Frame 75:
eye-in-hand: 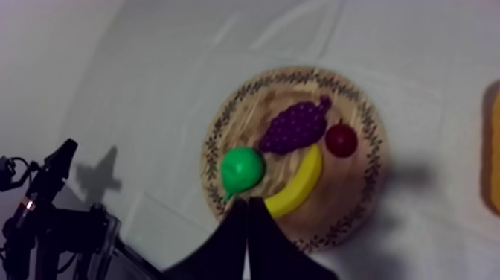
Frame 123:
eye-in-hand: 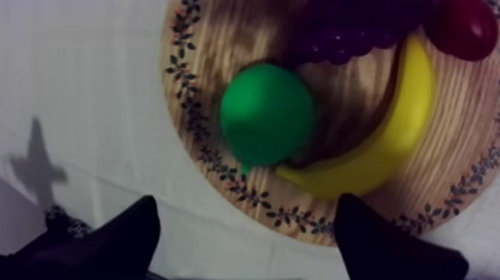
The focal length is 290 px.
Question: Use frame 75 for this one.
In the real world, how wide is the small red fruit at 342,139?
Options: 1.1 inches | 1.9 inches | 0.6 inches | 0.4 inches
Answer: 1.9 inches

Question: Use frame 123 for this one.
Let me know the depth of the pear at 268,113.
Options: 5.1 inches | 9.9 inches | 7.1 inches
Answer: 7.1 inches

